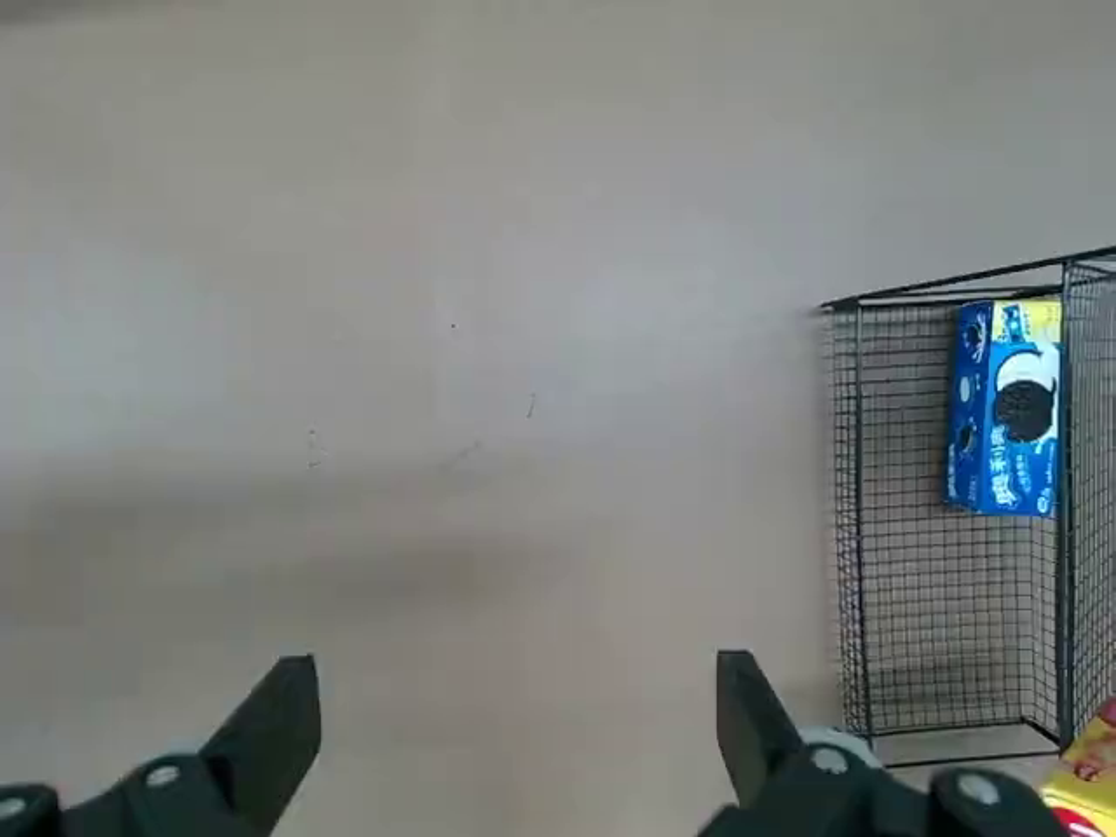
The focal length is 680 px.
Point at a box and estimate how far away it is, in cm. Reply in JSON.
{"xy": [1001, 457], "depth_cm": 54.1}
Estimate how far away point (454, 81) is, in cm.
57.1
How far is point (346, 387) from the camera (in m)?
0.589
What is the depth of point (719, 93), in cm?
57.6
